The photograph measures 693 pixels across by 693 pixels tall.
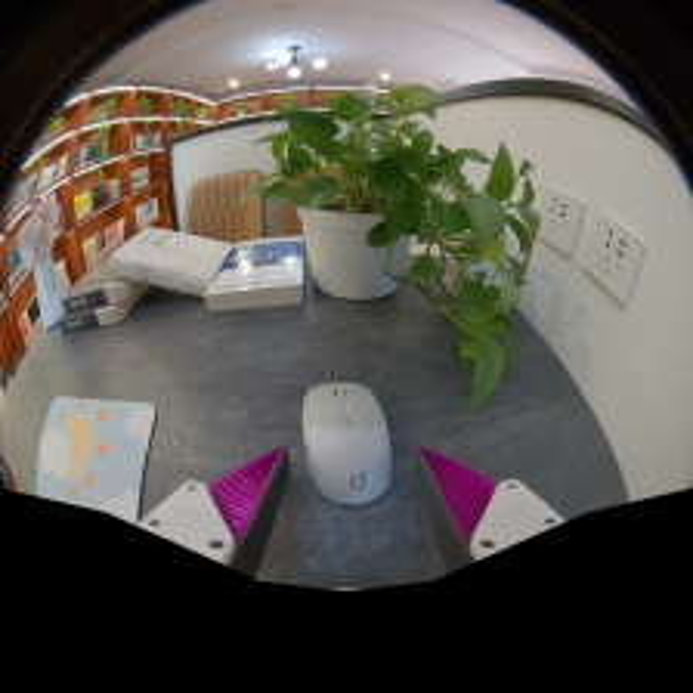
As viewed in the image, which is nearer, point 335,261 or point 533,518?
point 533,518

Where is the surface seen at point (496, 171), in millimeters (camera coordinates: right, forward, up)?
(146, 191, 170)

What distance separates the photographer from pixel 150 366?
0.265 m

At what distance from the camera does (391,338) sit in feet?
1.039

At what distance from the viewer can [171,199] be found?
1.060m

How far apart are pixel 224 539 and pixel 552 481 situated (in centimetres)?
26.0

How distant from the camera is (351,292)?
1.192 feet

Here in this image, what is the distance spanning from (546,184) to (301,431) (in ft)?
1.525

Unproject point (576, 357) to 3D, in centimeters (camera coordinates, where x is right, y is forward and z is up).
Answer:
(31.2, 26.4, -1.6)

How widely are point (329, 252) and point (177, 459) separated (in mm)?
287

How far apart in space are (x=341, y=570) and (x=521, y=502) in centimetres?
12.7

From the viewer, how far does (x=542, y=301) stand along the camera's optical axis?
331 mm

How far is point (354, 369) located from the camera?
0.277m

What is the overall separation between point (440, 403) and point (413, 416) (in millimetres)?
33

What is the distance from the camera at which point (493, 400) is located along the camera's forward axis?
0.246m

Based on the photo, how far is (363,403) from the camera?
0.205 meters

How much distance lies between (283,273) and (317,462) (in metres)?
0.282

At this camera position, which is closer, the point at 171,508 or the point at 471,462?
the point at 171,508

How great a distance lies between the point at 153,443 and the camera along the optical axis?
0.627ft

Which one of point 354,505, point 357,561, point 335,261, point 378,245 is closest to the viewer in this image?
point 357,561

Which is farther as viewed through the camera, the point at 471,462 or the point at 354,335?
the point at 354,335

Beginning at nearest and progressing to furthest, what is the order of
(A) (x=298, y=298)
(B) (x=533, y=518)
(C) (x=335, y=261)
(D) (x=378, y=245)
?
(B) (x=533, y=518)
(D) (x=378, y=245)
(C) (x=335, y=261)
(A) (x=298, y=298)

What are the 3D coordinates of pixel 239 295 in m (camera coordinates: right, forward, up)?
(-0.145, 0.341, 0.068)
